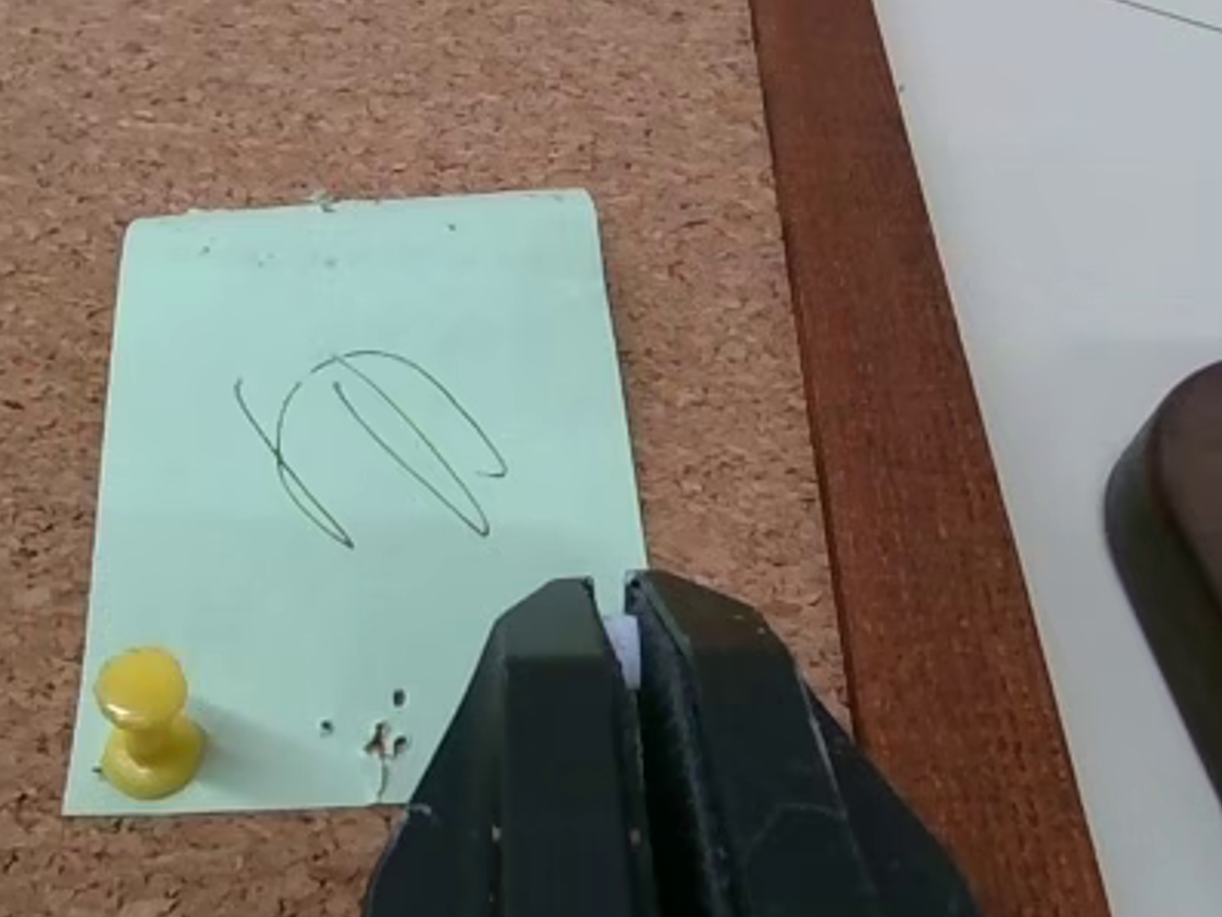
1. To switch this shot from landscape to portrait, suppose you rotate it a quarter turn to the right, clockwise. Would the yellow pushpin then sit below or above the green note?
above
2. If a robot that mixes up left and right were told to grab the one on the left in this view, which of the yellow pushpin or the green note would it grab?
the green note
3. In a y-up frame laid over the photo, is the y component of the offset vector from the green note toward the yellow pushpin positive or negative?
negative
